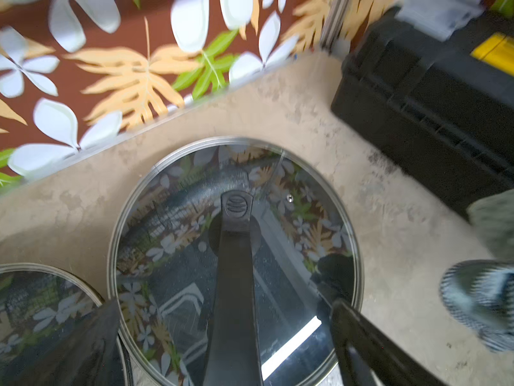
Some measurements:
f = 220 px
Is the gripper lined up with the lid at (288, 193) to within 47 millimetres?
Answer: no
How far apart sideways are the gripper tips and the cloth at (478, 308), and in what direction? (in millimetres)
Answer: 197 to the right
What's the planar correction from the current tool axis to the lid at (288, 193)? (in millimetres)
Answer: 93 to the right, 65 down
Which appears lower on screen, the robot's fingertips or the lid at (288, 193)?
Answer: the robot's fingertips
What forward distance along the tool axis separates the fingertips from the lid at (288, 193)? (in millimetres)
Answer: 227
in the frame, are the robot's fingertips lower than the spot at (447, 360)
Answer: no
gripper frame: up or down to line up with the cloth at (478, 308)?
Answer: down
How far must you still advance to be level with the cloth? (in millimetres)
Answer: 49
